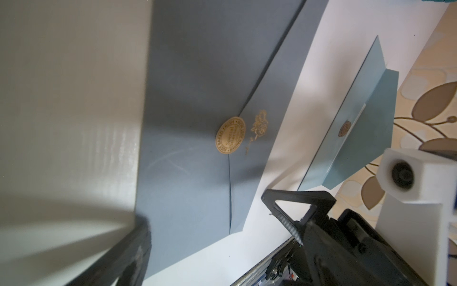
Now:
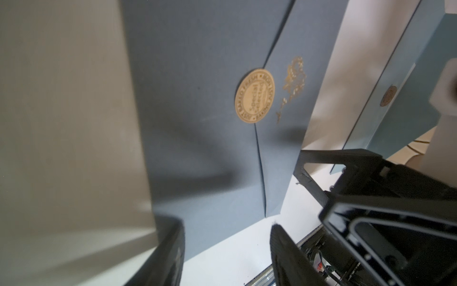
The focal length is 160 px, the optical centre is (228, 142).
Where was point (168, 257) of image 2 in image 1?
on the gripper
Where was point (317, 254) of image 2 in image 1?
[286, 266]
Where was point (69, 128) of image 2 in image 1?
[81, 161]
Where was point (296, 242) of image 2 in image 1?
[267, 255]
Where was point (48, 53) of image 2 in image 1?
[77, 111]
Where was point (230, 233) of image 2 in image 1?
[204, 246]
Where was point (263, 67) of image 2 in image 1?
[238, 115]
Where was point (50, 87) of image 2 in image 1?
[74, 133]
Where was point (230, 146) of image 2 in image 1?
[208, 172]
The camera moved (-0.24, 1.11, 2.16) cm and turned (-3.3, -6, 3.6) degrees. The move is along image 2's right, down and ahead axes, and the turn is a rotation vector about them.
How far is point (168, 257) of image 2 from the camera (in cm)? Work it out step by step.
Match in image 1: it moves with the camera, so can't triangulate
Depth by eye ≈ 7.0 cm
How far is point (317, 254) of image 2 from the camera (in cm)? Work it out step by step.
Match in image 1: (286, 266)
Lens distortion: small, but non-square pixels can throw off triangulation
Depth by eye ≈ 35.7 cm
